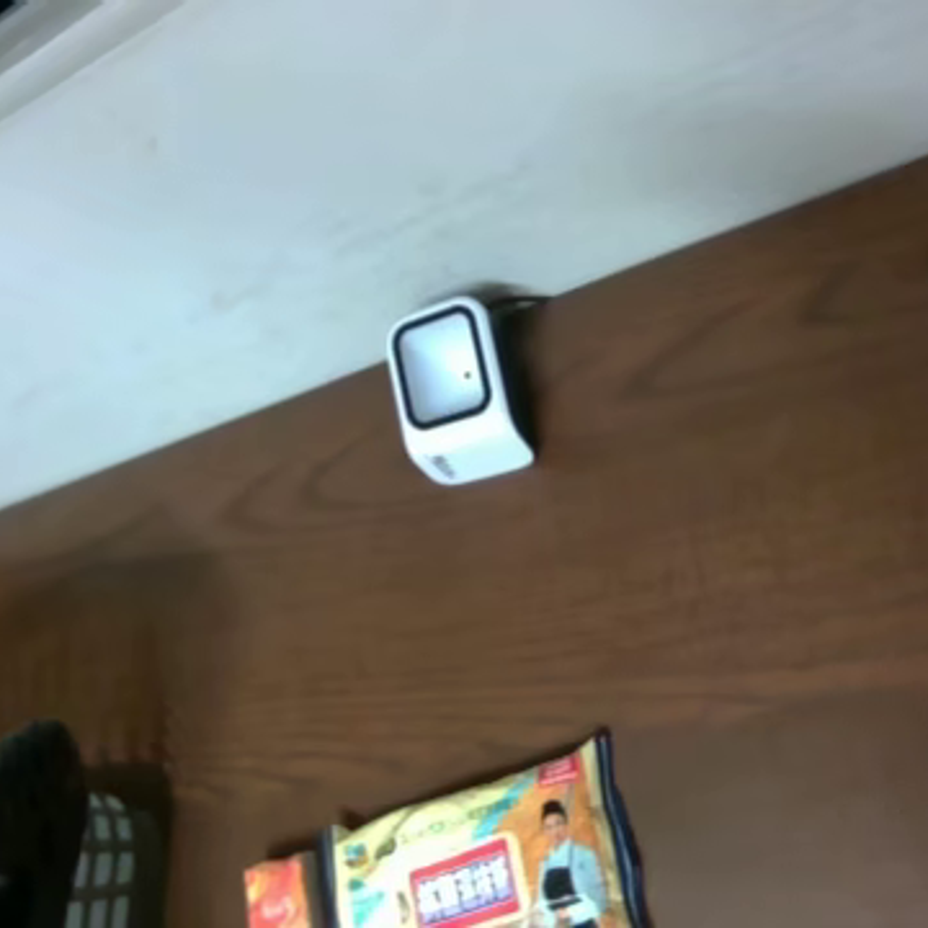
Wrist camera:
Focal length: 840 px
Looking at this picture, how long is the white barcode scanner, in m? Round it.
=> 0.14 m.
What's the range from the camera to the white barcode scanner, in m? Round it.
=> 0.62 m.
